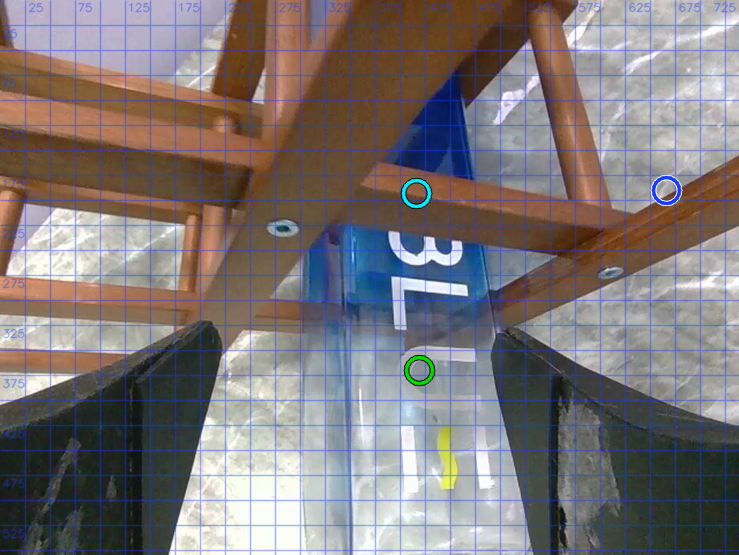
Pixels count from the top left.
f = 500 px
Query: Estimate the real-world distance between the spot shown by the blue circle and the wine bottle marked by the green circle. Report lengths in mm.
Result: 170 millimeters
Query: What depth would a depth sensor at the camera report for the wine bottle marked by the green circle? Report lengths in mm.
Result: 160 millimeters
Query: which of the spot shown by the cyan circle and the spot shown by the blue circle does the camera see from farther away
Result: the spot shown by the blue circle
